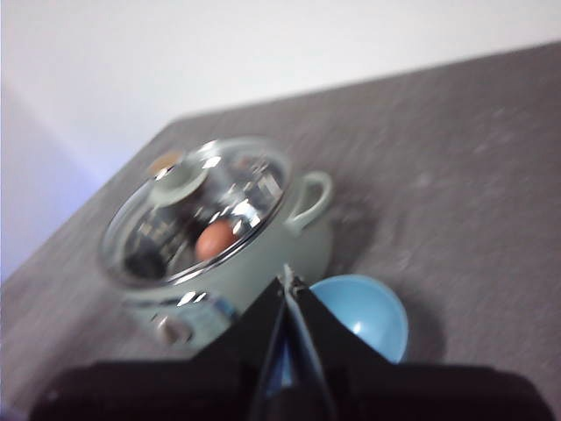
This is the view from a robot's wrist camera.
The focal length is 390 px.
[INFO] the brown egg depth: 18.6 inches.
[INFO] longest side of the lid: 8.7 inches.
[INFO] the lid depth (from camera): 21.0 inches.
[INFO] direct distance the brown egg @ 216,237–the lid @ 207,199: 3.1 inches.
